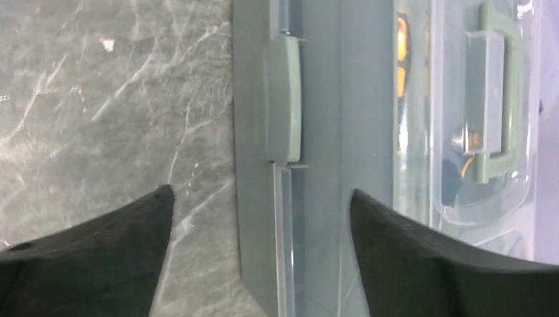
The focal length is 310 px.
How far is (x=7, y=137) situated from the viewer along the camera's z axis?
235 mm

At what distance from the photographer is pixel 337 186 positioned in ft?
0.749

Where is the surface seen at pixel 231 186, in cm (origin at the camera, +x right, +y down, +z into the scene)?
(-5.3, 3.0, 34.1)

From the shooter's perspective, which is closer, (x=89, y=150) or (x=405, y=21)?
(x=405, y=21)

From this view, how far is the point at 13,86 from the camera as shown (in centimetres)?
23.5

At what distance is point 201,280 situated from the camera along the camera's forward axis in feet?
1.076

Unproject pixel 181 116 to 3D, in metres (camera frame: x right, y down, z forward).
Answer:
(-0.098, -0.042, 0.308)

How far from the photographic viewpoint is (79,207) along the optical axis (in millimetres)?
263

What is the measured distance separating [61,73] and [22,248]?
228 mm

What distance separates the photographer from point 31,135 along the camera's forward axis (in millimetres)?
243

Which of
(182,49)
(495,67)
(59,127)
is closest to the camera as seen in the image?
(495,67)

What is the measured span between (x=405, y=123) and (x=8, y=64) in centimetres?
29.2

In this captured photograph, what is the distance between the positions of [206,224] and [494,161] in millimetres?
263

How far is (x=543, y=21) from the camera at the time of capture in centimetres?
67.0

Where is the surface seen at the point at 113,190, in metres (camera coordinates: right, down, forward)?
(-0.151, 0.029, 0.277)

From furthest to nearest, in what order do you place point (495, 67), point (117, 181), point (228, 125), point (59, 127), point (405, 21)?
point (228, 125), point (117, 181), point (59, 127), point (495, 67), point (405, 21)

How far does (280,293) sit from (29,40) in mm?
285

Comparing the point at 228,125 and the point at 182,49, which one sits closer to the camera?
the point at 182,49

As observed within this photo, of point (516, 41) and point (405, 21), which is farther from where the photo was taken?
point (516, 41)

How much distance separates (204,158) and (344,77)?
0.574ft

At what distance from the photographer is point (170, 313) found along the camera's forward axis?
311 mm

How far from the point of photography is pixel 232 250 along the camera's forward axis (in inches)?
13.62
